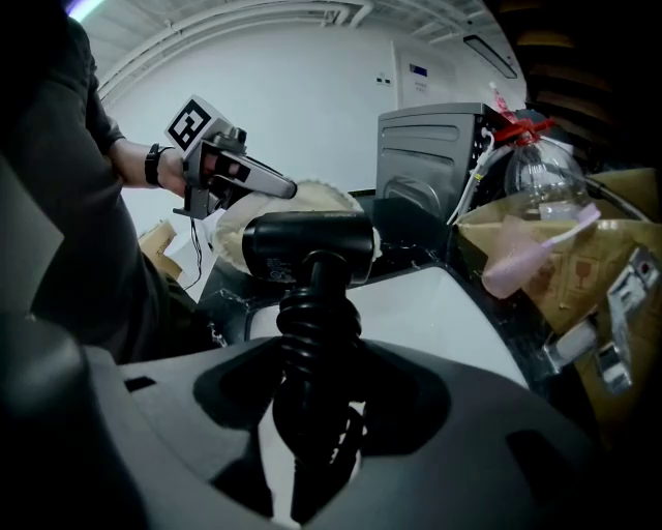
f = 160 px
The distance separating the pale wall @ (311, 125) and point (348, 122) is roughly 41.5 cm.
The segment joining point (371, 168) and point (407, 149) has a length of 158.7 cm.
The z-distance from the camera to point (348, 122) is 139.9 cm.
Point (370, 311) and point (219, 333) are 19.1 cm apart.
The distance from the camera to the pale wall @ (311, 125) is 137.7 cm.
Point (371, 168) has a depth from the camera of 179.6 cm.
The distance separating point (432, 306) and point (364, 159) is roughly 207.9 cm.
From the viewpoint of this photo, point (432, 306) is 19.2 cm away.
